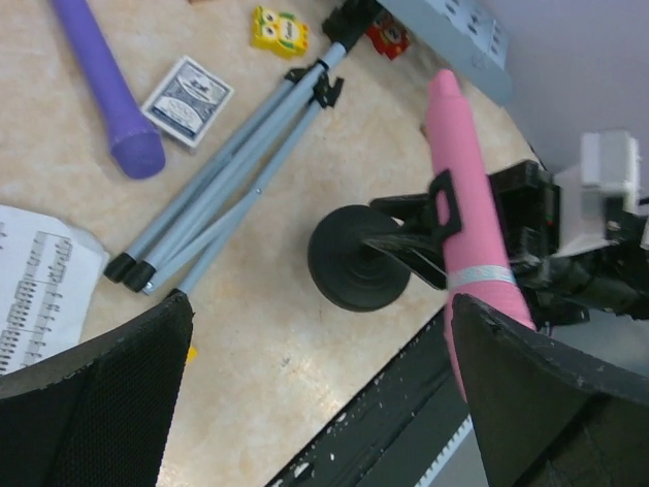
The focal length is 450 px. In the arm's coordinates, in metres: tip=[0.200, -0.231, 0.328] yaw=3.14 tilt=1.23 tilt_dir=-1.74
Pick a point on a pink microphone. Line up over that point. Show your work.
Pink microphone: at (471, 236)
Spot straight below the gripper: (182, 365)
Error right in the picture ≈ 0.118 m
Error up in the picture ≈ 0.059 m
Picture right, in the arm's axes = (cos(yaw), sin(yaw)) = (cos(3.14), sin(3.14)) = (-1.000, 0.002)
Picture up, in the arm's axes = (-sin(yaw), cos(yaw)) = (-0.002, -1.000)
Move = error right × picture right + error up × picture up = 0.118 × (-1.000, 0.002) + 0.059 × (-0.002, -1.000) = (-0.118, -0.059) m
New position = tip + move = (0.200, -0.231) + (-0.118, -0.059) = (0.082, -0.290) m
Distance to move = √((-0.118)² + (-0.059)²) = 0.132 m
Already lined up (within 0.02 m)? 0.132 ≥ 0.02, so no
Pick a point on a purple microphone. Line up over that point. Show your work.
Purple microphone: at (133, 138)
Spot straight below the gripper: (182, 365)
Error right in the picture ≈ -0.070 m
Error up in the picture ≈ 0.194 m
Picture right, in the arm's axes = (cos(yaw), sin(yaw)) = (cos(3.14), sin(3.14)) = (-1.000, 0.002)
Picture up, in the arm's axes = (-sin(yaw), cos(yaw)) = (-0.002, -1.000)
Move = error right × picture right + error up × picture up = -0.070 × (-1.000, 0.002) + 0.194 × (-0.002, -1.000) = (0.070, -0.194) m
New position = tip + move = (0.200, -0.231) + (0.070, -0.194) = (0.270, -0.425) m
Distance to move = √(0.070² + (-0.194)²) = 0.206 m
Already lined up (within 0.02 m)? 0.206 ≥ 0.02, so no
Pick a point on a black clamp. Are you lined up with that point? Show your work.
Black clamp: at (328, 90)
Spot straight below the gripper: (182, 365)
Error right in the picture ≈ 0.127 m
Error up in the picture ≈ 0.310 m
Picture right, in the arm's axes = (cos(yaw), sin(yaw)) = (cos(3.14), sin(3.14)) = (-1.000, 0.002)
Picture up, in the arm's axes = (-sin(yaw), cos(yaw)) = (-0.002, -1.000)
Move = error right × picture right + error up × picture up = 0.127 × (-1.000, 0.002) + 0.310 × (-0.002, -1.000) = (-0.128, -0.310) m
New position = tip + move = (0.200, -0.231) + (-0.128, -0.310) = (0.072, -0.541) m
Distance to move = √((-0.128)² + (-0.310)²) = 0.335 m
Lined up (within 0.02 m)? 0.335 ≥ 0.02, so no
